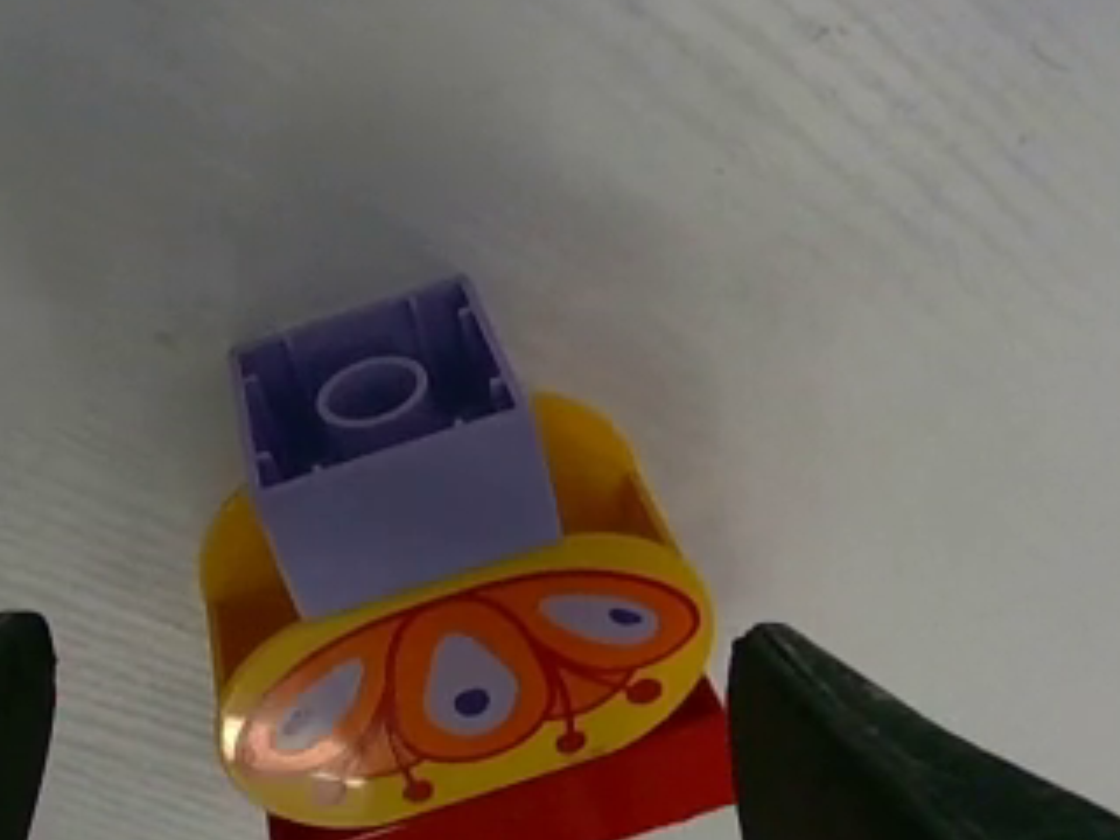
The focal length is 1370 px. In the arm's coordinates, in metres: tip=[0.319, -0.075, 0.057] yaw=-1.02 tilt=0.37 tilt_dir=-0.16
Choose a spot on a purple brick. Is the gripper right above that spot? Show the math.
Purple brick: pixel (393, 460)
Spot straight below the gripper: (365, 601)
Error right in the image ≈ 0.003 m
Error up in the image ≈ 0.019 m
Image right, in the arm's axes = (cos(yaw), sin(yaw)) = (cos(-1.02), sin(-1.02)) = (0.523, -0.852)
Image up, in the arm's axes = (-sin(yaw), cos(yaw)) = (0.852, 0.523)
Move = error right × image right + error up × image up = 0.003 × (0.523, -0.852) + 0.019 × (0.852, 0.523) = (0.018, 0.007) m
Goal = tip + move = (0.319, -0.075) + (0.018, 0.007) = (0.337, -0.068) m
Length of the move = √(0.018² + 0.007²) = 0.019 m
Lined up (within 0.02 m)? 0.019 < 0.02, so yes
